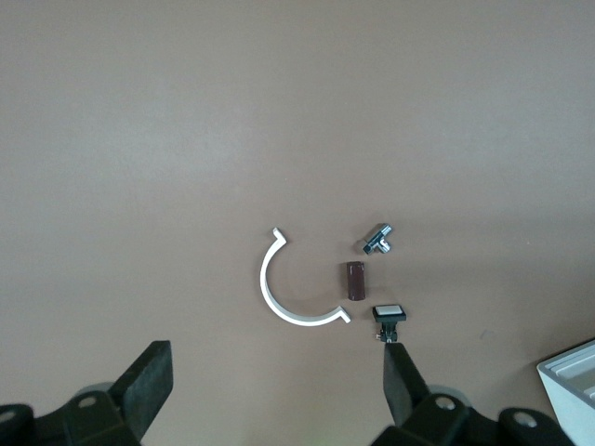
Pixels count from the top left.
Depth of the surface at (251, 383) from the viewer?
It's 642 mm away.
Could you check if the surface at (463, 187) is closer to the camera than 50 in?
yep
